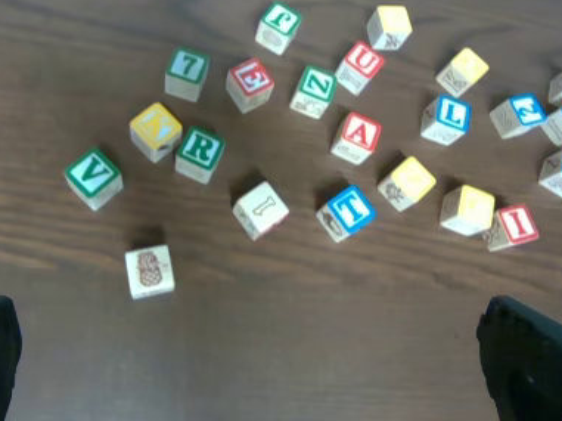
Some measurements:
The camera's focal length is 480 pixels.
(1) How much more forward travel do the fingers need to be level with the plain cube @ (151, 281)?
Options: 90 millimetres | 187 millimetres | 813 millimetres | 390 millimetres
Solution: 187 millimetres
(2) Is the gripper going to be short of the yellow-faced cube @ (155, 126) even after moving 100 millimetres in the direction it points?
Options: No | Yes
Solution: Yes
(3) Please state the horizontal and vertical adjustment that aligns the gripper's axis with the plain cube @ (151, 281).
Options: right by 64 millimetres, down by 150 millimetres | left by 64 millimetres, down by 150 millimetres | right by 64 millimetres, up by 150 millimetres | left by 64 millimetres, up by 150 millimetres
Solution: left by 64 millimetres, down by 150 millimetres
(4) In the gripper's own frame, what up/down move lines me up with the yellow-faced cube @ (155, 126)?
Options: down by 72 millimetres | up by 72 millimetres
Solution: down by 72 millimetres
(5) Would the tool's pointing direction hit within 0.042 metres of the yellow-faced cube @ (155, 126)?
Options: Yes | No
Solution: No
